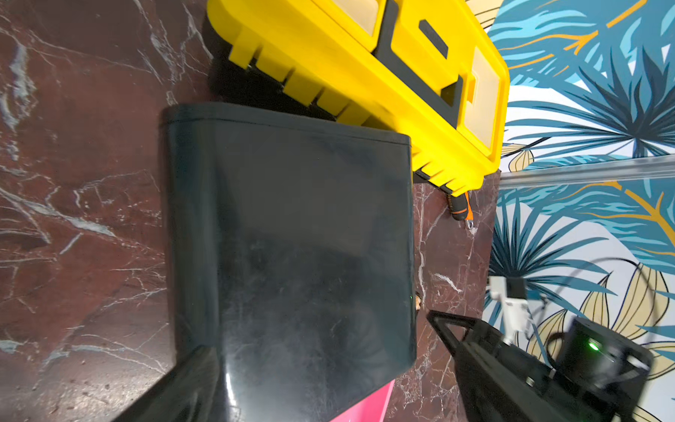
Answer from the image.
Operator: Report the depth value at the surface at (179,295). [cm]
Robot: Roughly 13.5 centimetres.
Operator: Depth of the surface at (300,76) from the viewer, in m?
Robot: Roughly 0.198 metres.
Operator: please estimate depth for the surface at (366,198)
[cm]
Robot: Roughly 19.0 centimetres.
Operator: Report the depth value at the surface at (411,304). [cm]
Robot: Roughly 22.2 centimetres.
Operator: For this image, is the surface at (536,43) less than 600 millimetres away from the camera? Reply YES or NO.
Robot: YES.
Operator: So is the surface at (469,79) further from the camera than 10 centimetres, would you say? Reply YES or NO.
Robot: YES.
